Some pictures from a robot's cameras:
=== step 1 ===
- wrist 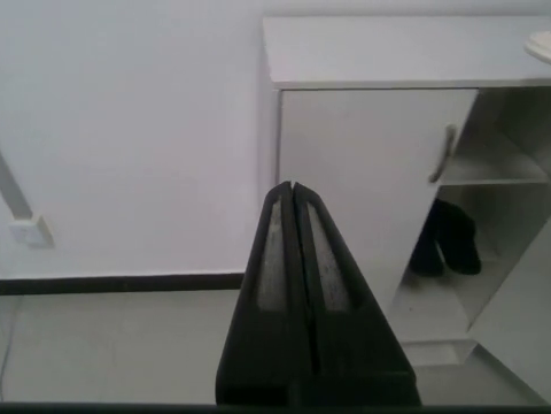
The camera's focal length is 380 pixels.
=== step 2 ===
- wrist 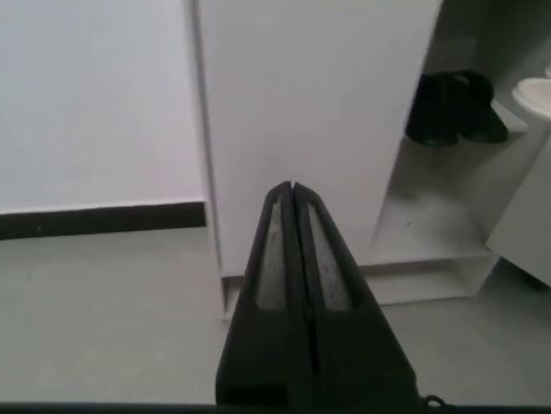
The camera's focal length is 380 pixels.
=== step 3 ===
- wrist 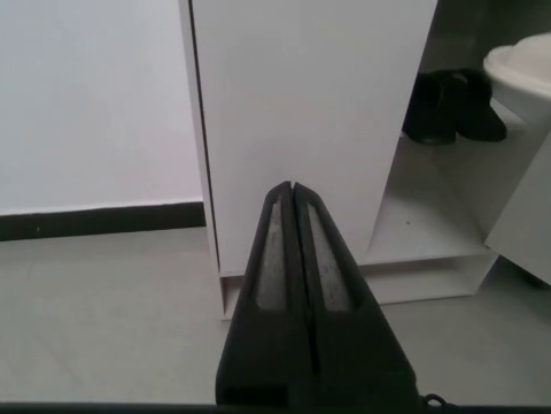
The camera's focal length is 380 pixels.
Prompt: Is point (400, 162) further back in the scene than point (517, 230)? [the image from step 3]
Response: yes

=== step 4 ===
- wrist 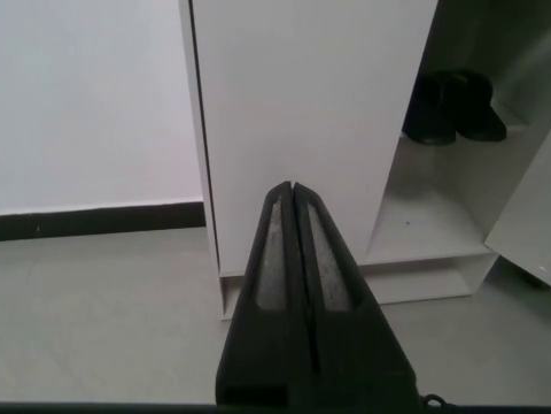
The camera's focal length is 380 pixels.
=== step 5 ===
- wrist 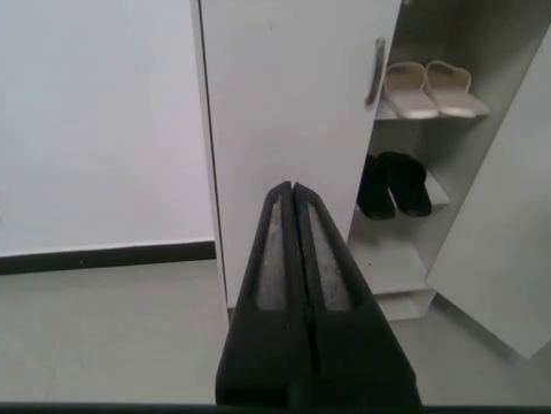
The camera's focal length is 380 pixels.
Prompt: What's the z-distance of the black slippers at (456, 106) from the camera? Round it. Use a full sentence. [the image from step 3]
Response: The depth of the black slippers at (456, 106) is 53 centimetres.

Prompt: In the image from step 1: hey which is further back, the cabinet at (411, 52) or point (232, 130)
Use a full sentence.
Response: Between the cabinet at (411, 52) and point (232, 130), the more distant from the lens is point (232, 130).

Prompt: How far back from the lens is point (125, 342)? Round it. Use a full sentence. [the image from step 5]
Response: Point (125, 342) sits 82 centimetres from the camera.

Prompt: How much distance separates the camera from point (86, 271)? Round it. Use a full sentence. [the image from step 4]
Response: The camera is separated from point (86, 271) by 70 centimetres.

